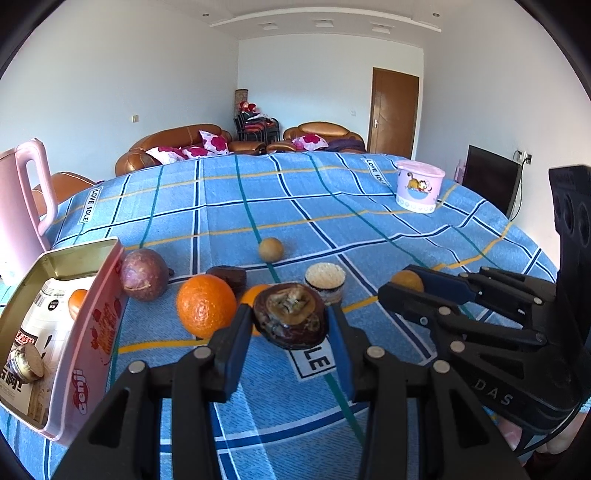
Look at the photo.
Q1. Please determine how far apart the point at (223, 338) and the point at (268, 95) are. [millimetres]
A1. 4626 millimetres

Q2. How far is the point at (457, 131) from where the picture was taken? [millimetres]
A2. 2237 millimetres

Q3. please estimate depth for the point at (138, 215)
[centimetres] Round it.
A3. 31 centimetres

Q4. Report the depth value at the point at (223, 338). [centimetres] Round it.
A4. 9 centimetres

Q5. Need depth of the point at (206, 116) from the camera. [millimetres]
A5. 3026 millimetres

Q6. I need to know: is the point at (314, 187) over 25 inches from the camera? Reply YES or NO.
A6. NO

